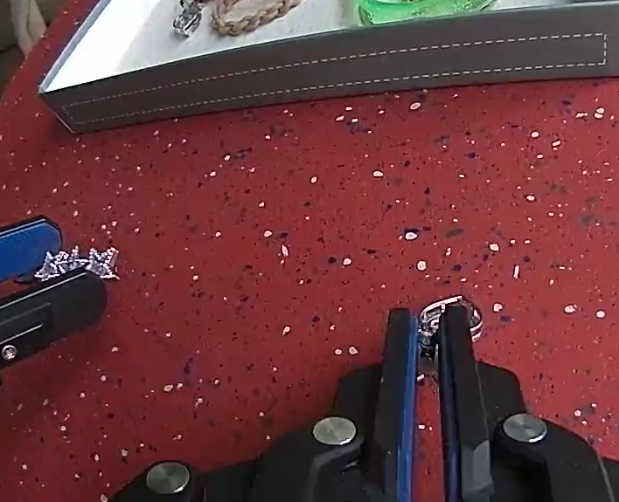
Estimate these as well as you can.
Input: Range to the spot at pixel column 391, row 172? Give it in mm.
Output: 189 mm
Input: Tell me the distance between the camera and the spot at pixel column 549, row 217. Give it in mm.
Output: 156 mm
Input: How much distance separates the camera from the spot at pixel column 344, row 266? Give it in mm.
Output: 179 mm
Input: Depth reading at the spot at pixel column 8, row 397? Give it in mm.
Output: 215 mm
Input: From where this photo was taken, how far away is the spot at pixel column 193, row 165? Give it in mm.
Output: 233 mm
Input: how far is it the spot at pixel column 193, row 165 to the spot at pixel column 262, row 205
Give it in mm.
Output: 48 mm
Input: Would you say the spot at pixel column 262, row 205 or the spot at pixel column 589, row 100 is farther from the camera?
Output: the spot at pixel column 262, row 205
